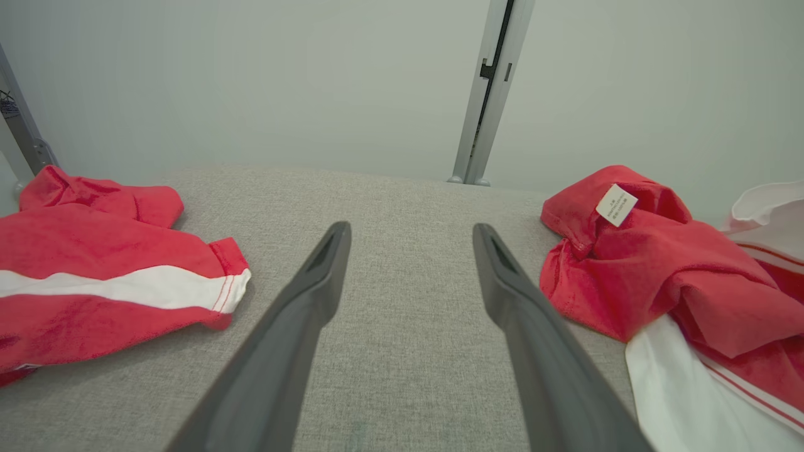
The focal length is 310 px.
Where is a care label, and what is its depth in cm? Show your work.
Location: (615, 206)
Endpoints: (606, 218), (626, 192)
Span in the image = √((626 − 606)² + (218 − 192)²) = 33 px
Actual span ≈ 2.5 cm
Distance = focal length × actual span / span in the image = 310 × 2.5 / 33 = 23.5 cm
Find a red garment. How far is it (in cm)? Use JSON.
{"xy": [651, 267], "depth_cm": 20.6}
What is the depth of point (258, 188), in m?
0.35
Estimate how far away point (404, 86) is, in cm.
63.1
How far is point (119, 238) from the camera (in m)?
0.22
